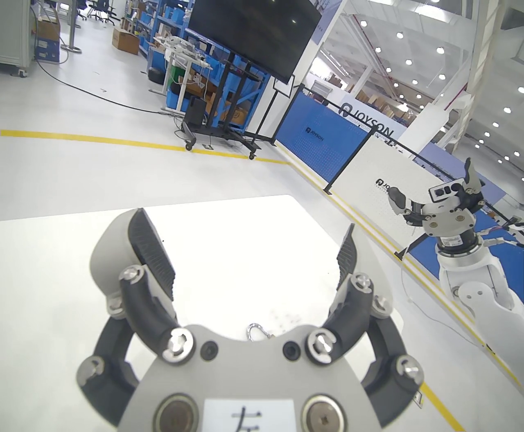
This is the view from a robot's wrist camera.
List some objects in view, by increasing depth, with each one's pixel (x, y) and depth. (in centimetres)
small white table: [237, 264], 43.7 cm
large black tv screen: [273, 35], 189.6 cm
black wheeled tv stand: [224, 131], 264.2 cm
blue storage bin: [172, 98], 270.4 cm
white partition panel: [364, 185], 277.7 cm
cardboard box: [240, 114], 299.1 cm
blue partition panel: [321, 138], 306.6 cm
blue storage bin: [178, 14], 320.1 cm
cardboard box: [124, 41], 394.7 cm

